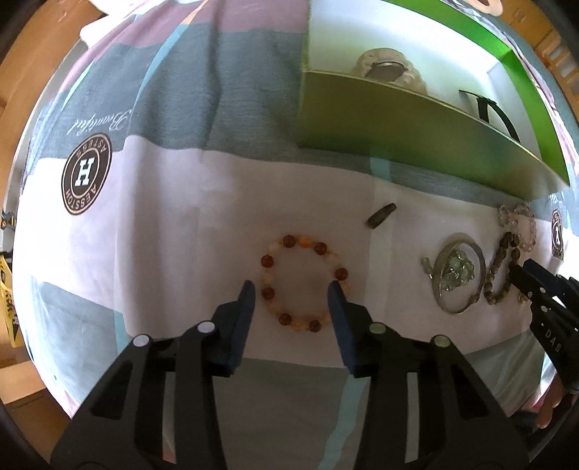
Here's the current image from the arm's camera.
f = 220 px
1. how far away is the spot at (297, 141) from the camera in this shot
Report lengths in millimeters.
roughly 140 millimeters
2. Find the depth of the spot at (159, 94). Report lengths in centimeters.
roughly 13.7 centimeters
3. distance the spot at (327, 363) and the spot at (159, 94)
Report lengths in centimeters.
roughly 24.3 centimeters
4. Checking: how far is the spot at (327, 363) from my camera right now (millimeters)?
roughly 128 millimeters
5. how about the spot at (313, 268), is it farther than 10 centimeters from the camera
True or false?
true
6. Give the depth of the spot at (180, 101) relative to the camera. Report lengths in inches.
roughly 5.6 inches
